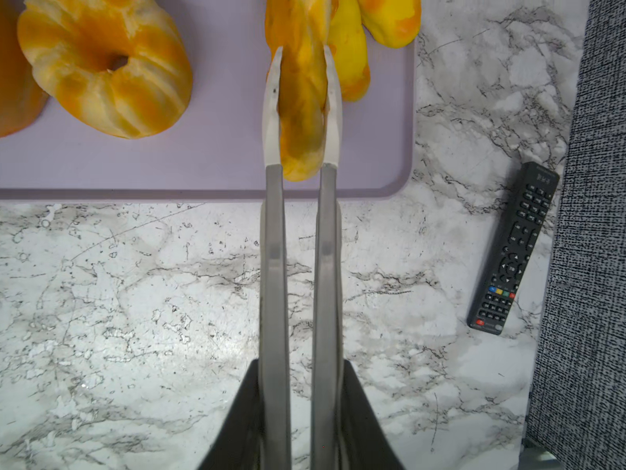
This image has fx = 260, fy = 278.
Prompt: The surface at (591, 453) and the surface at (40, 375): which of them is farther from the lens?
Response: The surface at (591, 453).

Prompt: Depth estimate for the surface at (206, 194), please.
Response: Approximately 21.2 centimeters.

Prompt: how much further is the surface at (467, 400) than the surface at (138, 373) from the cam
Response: Approximately 9.5 centimeters.

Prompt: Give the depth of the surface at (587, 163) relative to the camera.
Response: Approximately 36.0 centimeters.

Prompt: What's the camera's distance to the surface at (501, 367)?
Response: Approximately 31.8 centimeters.

